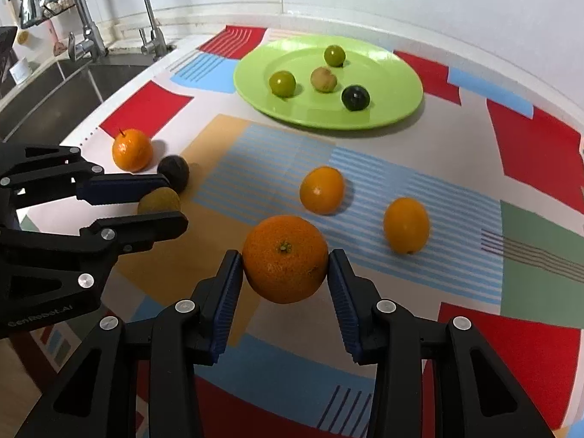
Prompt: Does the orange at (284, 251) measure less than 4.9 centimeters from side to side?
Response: yes

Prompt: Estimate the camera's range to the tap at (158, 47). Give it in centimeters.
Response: 40.4

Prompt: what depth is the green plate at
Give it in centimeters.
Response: 27.0

